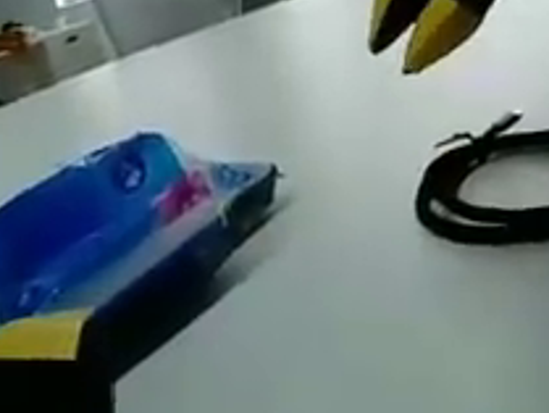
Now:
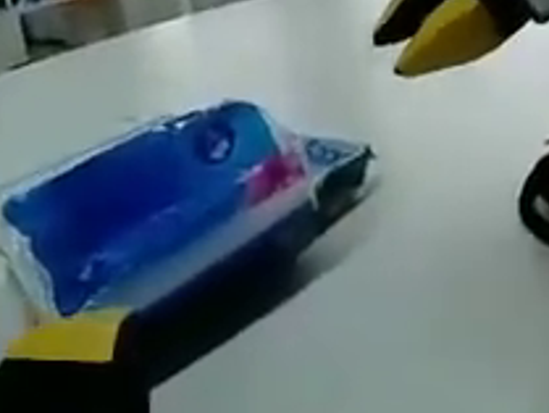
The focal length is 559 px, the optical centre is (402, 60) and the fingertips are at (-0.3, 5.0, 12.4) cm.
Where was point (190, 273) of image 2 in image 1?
[115, 291]
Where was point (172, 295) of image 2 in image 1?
[102, 311]
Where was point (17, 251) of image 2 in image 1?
out of view
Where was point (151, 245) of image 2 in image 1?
[78, 268]
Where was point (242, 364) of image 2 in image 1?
[174, 371]
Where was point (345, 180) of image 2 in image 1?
[255, 199]
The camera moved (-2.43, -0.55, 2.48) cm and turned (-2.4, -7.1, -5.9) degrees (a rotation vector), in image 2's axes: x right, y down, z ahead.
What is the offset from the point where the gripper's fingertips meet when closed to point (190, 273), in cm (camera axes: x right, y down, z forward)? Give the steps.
Match in image 1: (115, 291)
Lens distortion: too large to triangulate
Depth by eye ≈ 20.4 cm
Right of the camera ≈ -8.6 cm
Down from the camera ≈ 8.7 cm
Offset = (right, down, depth) - fingertips = (-8.6, 8.7, 20.4) - (-0.3, 5.0, 12.4) = (-8.3, 3.7, 8.0) cm
Would closing now pinch that exact spot? no
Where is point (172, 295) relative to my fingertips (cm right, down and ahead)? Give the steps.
Match in image 1: (102, 311)
Lens distortion: too large to triangulate
Depth by eye ≈ 19.8 cm
Right of the camera ≈ -9.3 cm
Down from the camera ≈ 9.5 cm
Offset = (right, down, depth) - fingertips = (-9.3, 9.5, 19.8) - (-0.3, 5.0, 12.4) = (-9.0, 4.5, 7.4) cm
Would closing now pinch that exact spot? no
